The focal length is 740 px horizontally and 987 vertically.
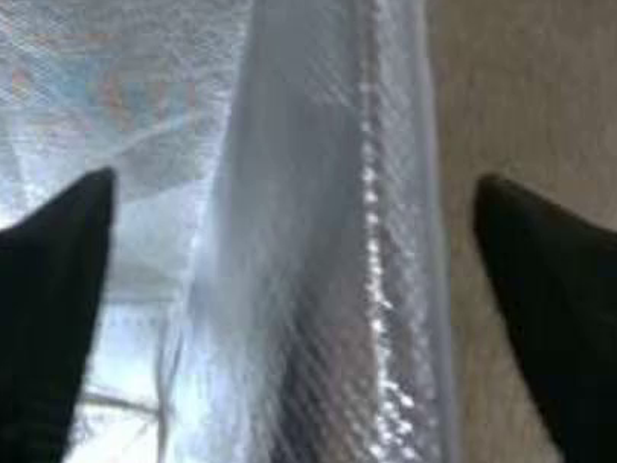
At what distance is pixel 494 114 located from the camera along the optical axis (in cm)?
44.5

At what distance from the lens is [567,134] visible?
0.45 metres

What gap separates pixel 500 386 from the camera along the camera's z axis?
14.63 inches

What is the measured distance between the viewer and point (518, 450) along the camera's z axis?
366 mm
